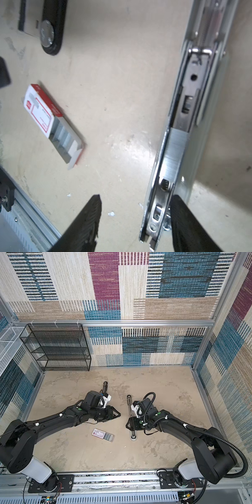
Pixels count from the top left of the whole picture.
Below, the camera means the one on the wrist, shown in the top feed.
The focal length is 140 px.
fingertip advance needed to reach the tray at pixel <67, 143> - 92 millimeters
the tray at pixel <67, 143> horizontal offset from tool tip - Left by 86 millimeters
